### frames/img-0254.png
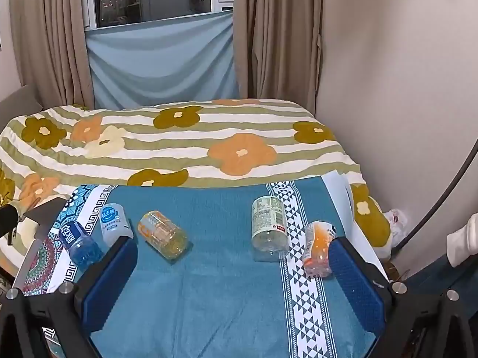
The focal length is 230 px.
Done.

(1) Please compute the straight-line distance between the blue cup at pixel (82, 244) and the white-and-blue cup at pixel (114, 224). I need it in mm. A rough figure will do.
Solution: 76
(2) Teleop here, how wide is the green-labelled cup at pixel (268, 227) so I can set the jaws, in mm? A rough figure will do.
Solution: 59
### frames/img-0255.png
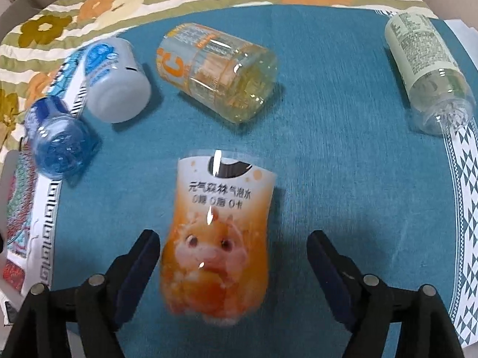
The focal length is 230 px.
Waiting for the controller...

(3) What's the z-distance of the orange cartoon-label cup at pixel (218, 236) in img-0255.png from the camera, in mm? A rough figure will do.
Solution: 103
